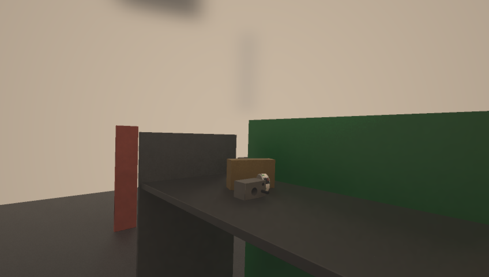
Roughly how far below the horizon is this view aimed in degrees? 1°
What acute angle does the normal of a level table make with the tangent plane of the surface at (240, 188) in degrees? 0°
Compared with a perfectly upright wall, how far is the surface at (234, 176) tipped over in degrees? 0°
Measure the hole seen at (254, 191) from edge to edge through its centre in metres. 0.034m
